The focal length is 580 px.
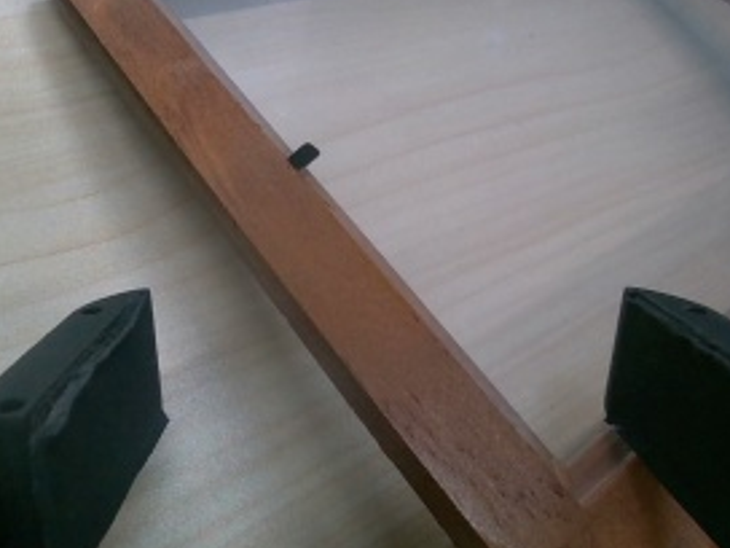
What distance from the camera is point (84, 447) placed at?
66 mm

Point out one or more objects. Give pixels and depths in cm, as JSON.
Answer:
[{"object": "wooden side rail", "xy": [347, 272], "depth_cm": 9.3}]

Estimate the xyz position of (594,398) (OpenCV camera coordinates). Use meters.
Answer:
(0.060, 0.033, 0.157)

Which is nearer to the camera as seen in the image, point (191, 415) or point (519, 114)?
point (191, 415)

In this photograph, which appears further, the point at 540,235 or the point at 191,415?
the point at 540,235

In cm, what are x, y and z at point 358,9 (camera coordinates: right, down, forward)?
(-0.3, -8.9, 19.8)

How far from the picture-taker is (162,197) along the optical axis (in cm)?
13.9

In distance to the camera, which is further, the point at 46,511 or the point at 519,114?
the point at 519,114

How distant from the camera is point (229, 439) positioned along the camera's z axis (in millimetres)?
118

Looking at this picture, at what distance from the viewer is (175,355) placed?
0.401ft

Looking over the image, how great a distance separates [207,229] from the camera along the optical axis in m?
0.139

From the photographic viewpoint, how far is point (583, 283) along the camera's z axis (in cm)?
17.6

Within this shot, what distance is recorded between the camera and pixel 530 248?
0.175 m

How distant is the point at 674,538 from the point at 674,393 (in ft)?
0.070

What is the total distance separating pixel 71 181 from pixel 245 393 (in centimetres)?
6.4

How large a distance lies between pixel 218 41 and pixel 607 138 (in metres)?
0.138

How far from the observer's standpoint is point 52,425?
0.196 ft

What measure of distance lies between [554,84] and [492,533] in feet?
0.593
